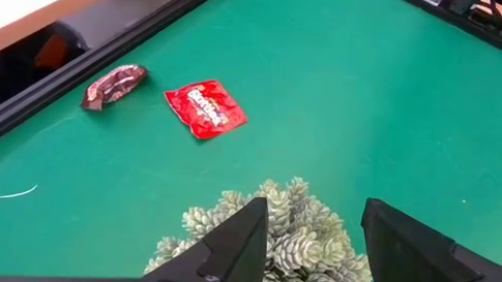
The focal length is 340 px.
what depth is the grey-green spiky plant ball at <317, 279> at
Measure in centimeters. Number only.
21.6

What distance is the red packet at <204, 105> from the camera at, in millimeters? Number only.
422

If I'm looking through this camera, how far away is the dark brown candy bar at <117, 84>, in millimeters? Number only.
395

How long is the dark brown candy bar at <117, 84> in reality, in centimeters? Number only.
8.4

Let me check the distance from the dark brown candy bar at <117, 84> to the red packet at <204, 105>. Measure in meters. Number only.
0.104

